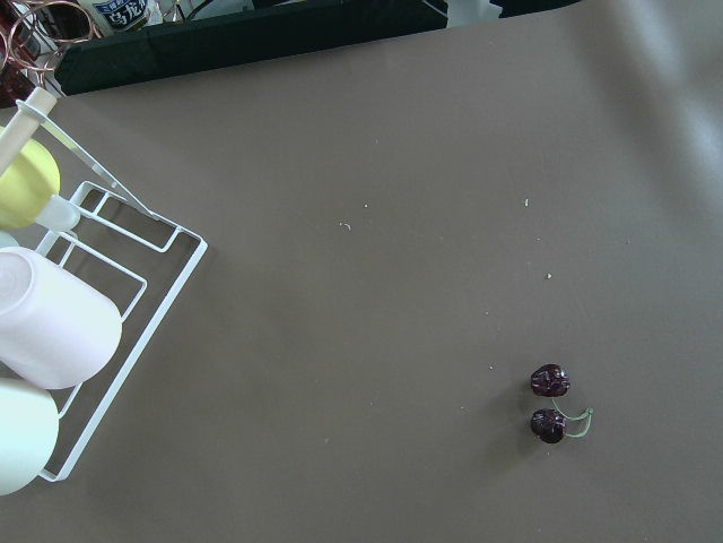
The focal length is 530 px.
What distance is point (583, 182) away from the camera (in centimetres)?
48.5

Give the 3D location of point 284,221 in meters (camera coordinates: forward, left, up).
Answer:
(0.481, 0.071, 0.049)

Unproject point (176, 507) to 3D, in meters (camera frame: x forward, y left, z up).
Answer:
(0.413, 0.146, -0.183)

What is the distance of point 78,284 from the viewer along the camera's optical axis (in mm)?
341

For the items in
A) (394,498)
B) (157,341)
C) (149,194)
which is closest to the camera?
(394,498)

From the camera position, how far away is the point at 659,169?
0.487 m

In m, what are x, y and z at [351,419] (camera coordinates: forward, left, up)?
(0.430, 0.008, -0.118)

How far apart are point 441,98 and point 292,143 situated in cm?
15.2

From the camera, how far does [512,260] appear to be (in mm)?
465

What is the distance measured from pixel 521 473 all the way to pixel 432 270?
0.179 metres

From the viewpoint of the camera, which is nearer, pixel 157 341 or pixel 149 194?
pixel 157 341

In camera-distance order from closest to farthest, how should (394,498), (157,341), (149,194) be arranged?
(394,498)
(157,341)
(149,194)

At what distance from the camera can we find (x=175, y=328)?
454 mm

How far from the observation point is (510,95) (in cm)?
51.2

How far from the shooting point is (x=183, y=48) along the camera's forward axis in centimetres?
50.1

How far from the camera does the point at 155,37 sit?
0.486 meters

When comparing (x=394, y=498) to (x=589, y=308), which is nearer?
(x=394, y=498)

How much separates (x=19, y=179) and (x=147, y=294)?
13.7cm

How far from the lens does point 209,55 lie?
0.515m

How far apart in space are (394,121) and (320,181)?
9.5 centimetres

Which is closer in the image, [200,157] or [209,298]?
[209,298]

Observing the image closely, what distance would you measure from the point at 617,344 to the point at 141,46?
50.4 centimetres

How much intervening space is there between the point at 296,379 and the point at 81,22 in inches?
18.68
